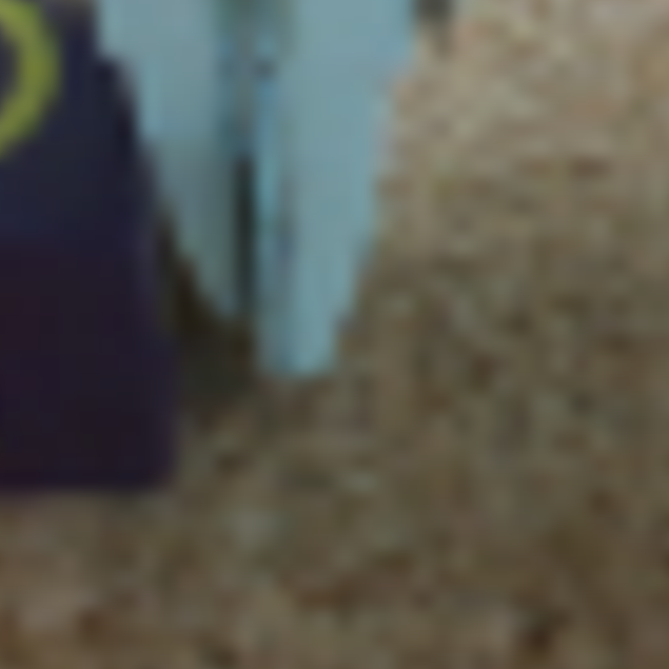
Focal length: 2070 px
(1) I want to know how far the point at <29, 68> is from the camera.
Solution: about 157 mm
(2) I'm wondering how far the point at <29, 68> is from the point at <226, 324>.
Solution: about 40 mm
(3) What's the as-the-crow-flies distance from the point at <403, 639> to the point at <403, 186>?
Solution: about 49 mm
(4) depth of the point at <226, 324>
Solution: about 190 mm
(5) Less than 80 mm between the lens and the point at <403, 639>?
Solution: no
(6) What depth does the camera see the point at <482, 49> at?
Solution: about 211 mm
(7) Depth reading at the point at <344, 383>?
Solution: about 186 mm
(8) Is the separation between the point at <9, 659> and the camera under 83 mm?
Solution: no
